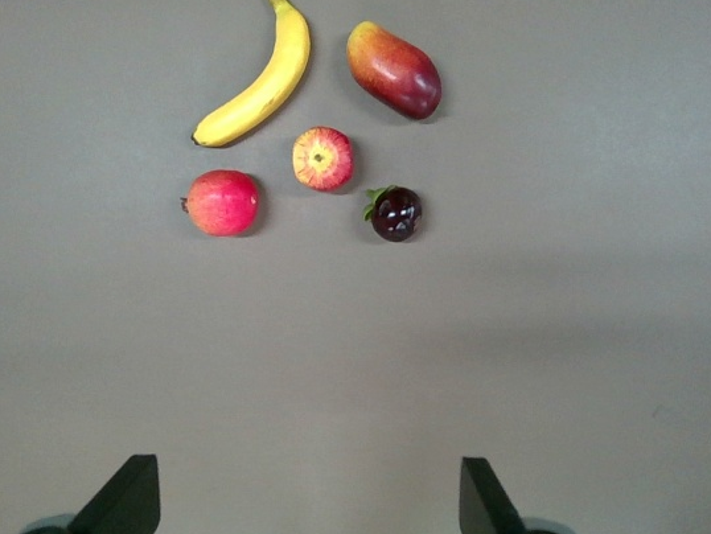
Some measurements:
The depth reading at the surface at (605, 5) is 22.6 inches.
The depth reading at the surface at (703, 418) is 24.8 inches.
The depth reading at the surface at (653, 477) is 25.3 inches.
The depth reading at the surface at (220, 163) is 24.2 inches.
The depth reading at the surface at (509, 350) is 24.8 inches.
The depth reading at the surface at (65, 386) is 26.1 inches.
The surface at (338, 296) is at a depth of 24.8 inches.
